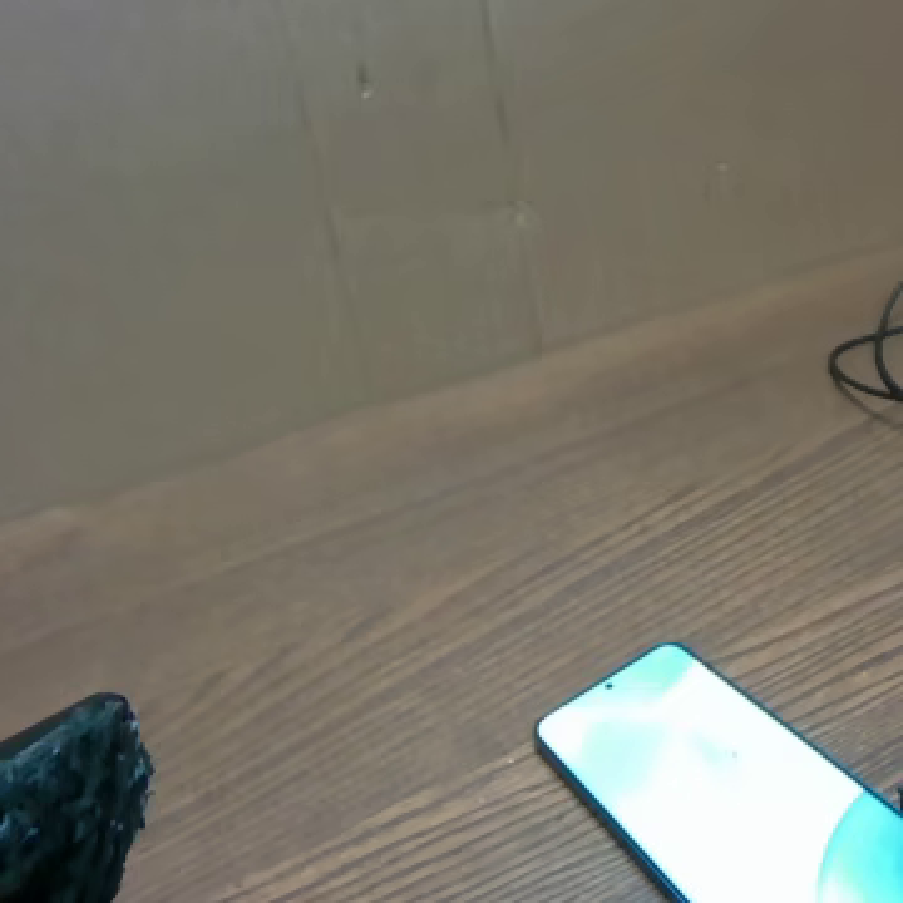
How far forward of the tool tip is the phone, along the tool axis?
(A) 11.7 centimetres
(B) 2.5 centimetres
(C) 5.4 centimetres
A
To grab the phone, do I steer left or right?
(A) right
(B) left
A
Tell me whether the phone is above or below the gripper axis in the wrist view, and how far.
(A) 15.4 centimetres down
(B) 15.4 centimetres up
A
